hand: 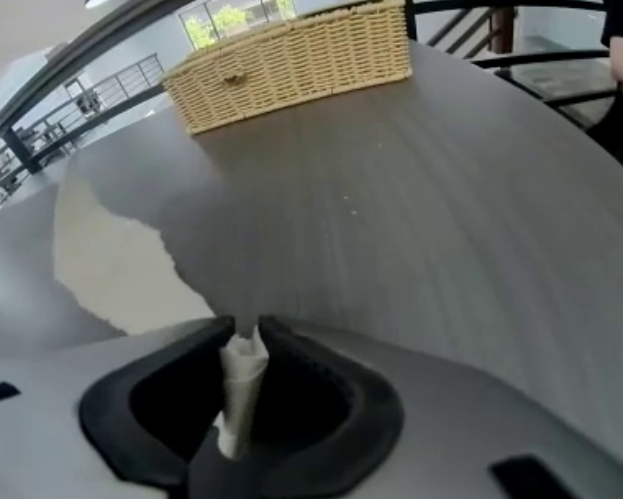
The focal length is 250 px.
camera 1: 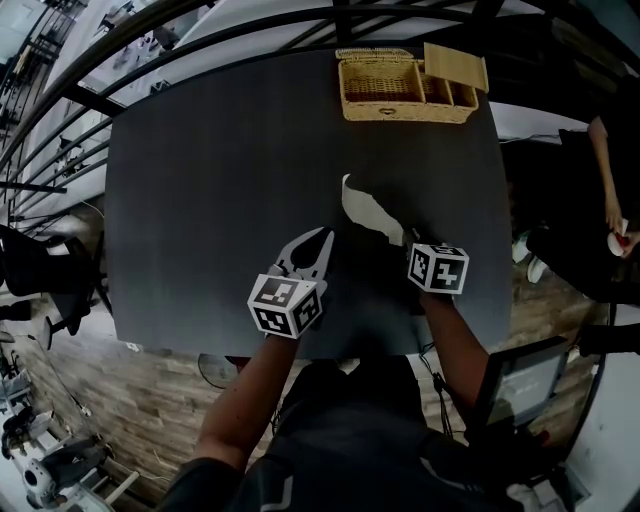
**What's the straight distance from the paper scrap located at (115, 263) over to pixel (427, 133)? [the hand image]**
28.3 cm

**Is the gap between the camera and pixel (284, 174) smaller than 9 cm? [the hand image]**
no

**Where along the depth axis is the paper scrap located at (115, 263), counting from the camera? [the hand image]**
16.7 cm

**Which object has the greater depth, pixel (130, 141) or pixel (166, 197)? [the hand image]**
pixel (130, 141)

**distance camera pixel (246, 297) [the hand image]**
13.4 cm

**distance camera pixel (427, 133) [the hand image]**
18.9 cm

